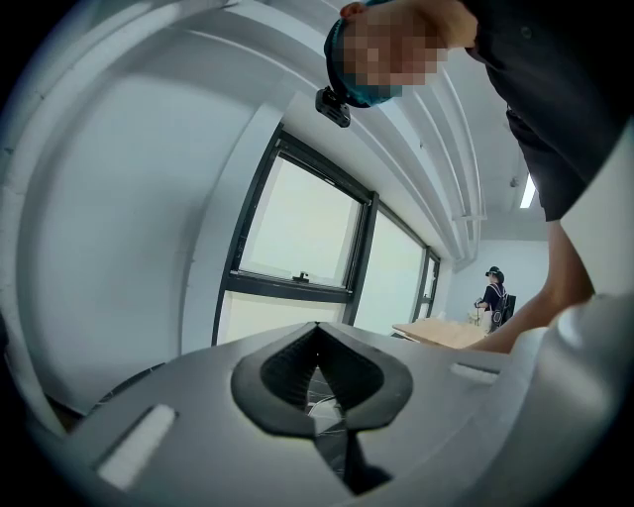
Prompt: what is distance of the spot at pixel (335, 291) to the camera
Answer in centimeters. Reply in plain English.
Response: The spot at pixel (335, 291) lies at roughly 103.9 centimeters from the camera.

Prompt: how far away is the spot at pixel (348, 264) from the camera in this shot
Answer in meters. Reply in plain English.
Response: The distance between the lens and the spot at pixel (348, 264) is 1.150 meters.

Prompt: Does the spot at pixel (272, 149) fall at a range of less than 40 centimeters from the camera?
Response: No.

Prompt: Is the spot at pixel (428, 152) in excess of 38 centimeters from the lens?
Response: Yes.

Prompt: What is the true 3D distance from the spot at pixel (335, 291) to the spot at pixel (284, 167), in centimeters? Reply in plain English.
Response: The spot at pixel (284, 167) lies at a distance from the spot at pixel (335, 291) of about 88.8 centimeters.

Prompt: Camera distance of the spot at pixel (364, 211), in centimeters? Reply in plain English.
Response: From the lens, the spot at pixel (364, 211) is about 117.9 centimeters away.

